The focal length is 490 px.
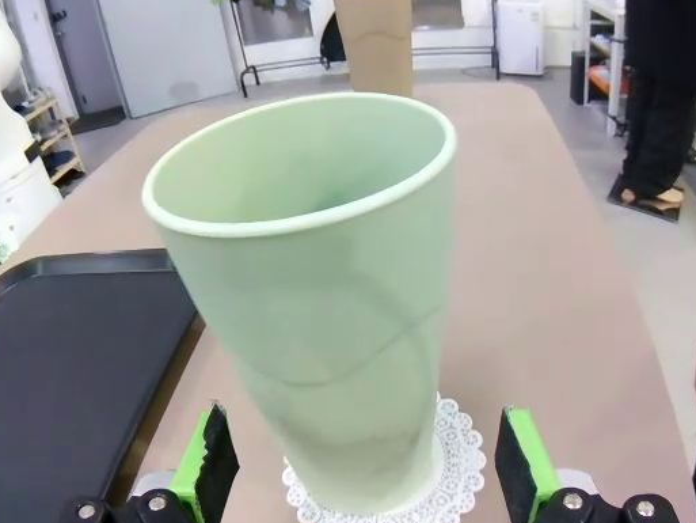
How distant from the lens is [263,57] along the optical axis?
12.379ft

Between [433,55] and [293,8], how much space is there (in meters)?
1.144

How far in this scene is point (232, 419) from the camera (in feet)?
0.834

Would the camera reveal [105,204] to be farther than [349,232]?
Yes

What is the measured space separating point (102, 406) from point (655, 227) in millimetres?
2036

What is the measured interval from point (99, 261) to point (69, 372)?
0.406ft

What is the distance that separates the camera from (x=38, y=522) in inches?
7.96

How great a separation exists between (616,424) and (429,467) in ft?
0.332

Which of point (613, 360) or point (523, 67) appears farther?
point (523, 67)

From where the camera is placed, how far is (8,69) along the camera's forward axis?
59.0 cm

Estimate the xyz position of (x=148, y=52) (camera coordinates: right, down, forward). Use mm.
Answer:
(-1683, -1781, 3691)

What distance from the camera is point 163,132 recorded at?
684 mm

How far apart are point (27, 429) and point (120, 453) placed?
87mm

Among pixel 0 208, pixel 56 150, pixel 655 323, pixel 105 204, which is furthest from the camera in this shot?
pixel 56 150

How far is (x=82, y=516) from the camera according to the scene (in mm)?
83

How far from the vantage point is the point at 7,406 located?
276 millimetres

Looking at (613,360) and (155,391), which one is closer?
(613,360)

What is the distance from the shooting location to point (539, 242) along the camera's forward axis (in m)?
0.342

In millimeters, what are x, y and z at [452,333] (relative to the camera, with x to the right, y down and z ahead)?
(61, 42, 283)

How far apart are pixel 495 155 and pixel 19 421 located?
462 millimetres

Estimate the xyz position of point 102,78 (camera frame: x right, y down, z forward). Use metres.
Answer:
(-2.359, -1.787, 4.130)

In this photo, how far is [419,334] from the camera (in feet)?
0.419

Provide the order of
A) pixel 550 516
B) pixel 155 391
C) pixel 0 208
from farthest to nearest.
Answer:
1. pixel 0 208
2. pixel 155 391
3. pixel 550 516
